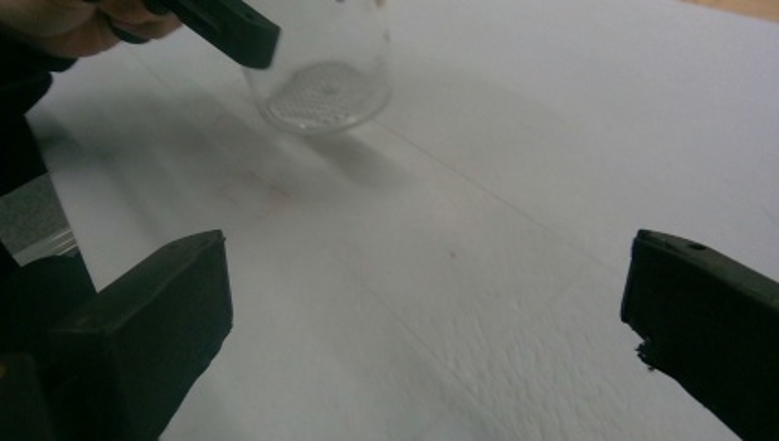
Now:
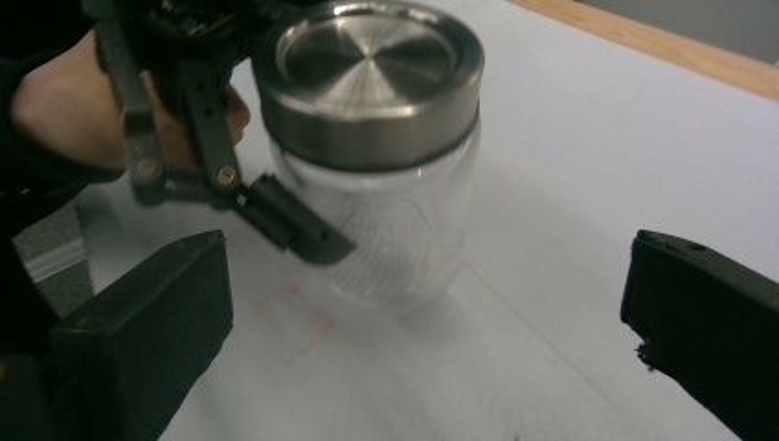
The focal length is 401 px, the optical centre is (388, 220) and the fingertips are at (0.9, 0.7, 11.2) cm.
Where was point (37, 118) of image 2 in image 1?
out of view
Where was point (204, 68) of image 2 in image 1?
out of view
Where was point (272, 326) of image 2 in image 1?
[232, 203]
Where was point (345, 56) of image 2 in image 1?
out of view
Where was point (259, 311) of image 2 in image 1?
[220, 193]
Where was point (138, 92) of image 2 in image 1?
out of view
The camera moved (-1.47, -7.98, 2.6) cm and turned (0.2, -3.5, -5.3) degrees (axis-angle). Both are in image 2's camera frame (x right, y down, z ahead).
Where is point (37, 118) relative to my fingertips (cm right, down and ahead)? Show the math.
Match in image 1: out of view, so can't triangulate
Depth by eye ≈ 18.5 cm
Right of the camera ≈ -16.4 cm
Down from the camera ≈ -4.7 cm
Offset = (right, down, depth) − fingertips = (-16.4, -4.7, 18.5) − (0.9, 0.7, 11.2) = (-17.3, -5.4, 7.3) cm
Between the fingers? no
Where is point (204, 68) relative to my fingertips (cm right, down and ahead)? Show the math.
Match in image 1: out of view, so can't triangulate
Depth by eye ≈ 13.9 cm
Right of the camera = (x − centre x) × depth / focal length = (204 − 388) × 13.9 / 401 = -6.4 cm
Down from the camera = (y − centre y) × depth / focal length = (68 − 220) × 13.9 / 401 = -5.3 cm
Offset = (right, down, depth) − fingertips = (-6.4, -5.3, 13.9) − (0.9, 0.7, 11.2) = (-7.3, -6.0, 2.7) cm
Between the fingers? no
